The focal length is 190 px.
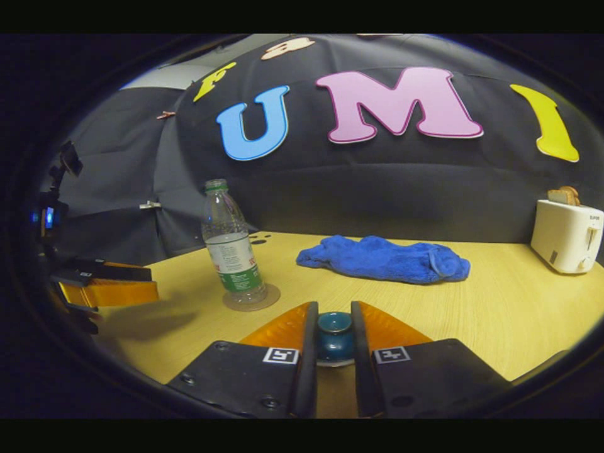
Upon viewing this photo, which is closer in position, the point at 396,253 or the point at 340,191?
the point at 396,253

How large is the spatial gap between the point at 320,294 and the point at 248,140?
56.6 cm

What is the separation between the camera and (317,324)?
0.351 feet

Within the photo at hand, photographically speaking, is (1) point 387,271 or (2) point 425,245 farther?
(2) point 425,245

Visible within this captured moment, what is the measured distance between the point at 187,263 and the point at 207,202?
40.2 centimetres

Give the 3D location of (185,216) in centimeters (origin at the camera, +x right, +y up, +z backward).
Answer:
(-52.1, 6.1, -71.4)

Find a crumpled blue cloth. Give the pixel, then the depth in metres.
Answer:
(385, 258), 0.335 metres

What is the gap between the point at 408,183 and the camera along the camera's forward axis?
0.39 metres

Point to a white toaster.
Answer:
(566, 236)

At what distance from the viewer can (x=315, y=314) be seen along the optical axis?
0.12 meters

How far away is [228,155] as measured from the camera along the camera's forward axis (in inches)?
24.75

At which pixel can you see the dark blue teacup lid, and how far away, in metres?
(334, 336), 0.099 metres

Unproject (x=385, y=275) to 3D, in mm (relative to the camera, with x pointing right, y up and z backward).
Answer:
(138, -91, -287)

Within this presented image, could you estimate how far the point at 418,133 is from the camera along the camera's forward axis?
0.32 m

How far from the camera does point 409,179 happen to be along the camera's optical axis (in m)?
0.39

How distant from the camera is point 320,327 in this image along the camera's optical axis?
10.5 centimetres

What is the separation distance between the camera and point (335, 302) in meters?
0.25

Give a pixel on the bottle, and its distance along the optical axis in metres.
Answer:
[231,251], 0.233 metres

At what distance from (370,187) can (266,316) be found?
0.40 metres

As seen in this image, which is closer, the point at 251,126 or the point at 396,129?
the point at 396,129

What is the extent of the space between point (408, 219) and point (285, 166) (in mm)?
390
